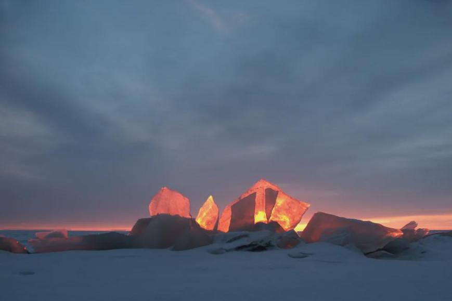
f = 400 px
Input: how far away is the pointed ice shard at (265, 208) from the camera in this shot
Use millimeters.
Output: 4005 mm
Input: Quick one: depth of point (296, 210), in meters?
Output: 4.064 m
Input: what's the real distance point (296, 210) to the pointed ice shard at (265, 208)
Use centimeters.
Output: 32.6 cm
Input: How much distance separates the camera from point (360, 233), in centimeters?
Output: 342.0 cm
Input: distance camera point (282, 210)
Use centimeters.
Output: 408.6 cm
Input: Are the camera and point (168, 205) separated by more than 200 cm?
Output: Yes
